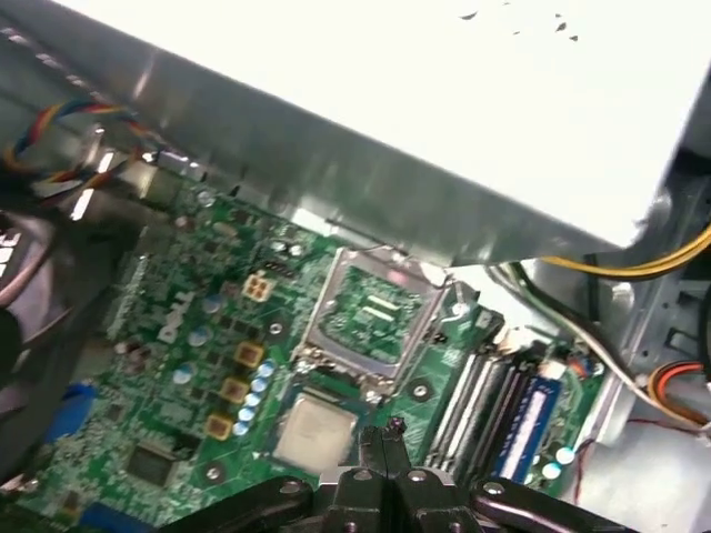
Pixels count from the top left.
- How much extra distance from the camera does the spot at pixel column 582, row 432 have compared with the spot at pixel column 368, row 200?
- About 8.9 cm.
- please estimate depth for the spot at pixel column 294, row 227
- About 21.3 cm.
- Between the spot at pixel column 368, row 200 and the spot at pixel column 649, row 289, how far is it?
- About 17.8 cm.
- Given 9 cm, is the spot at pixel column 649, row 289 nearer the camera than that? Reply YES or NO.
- NO.
